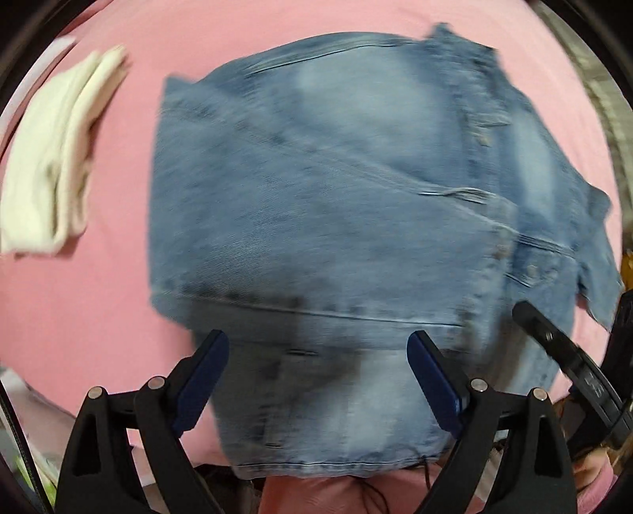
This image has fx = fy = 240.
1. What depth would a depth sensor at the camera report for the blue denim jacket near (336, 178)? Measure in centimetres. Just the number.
18.4
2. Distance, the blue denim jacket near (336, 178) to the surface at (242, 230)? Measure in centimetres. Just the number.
8.5
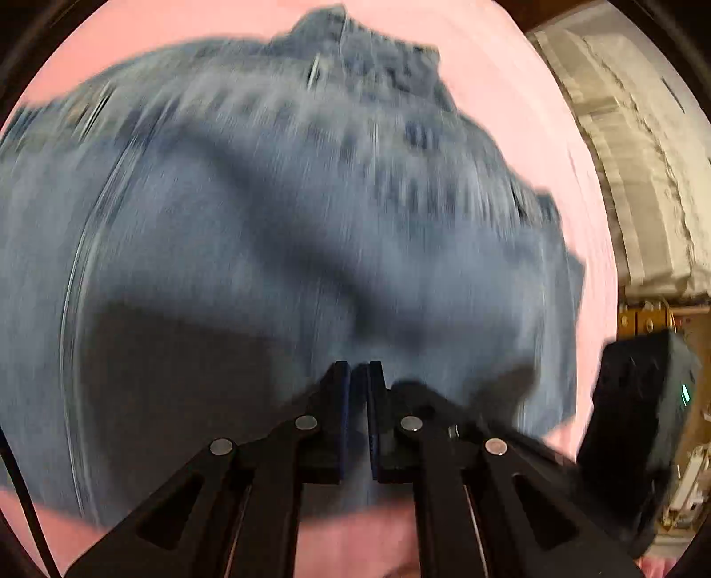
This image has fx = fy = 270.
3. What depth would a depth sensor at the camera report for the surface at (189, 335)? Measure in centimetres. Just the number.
9.7
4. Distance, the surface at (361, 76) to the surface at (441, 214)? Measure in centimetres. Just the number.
11.6
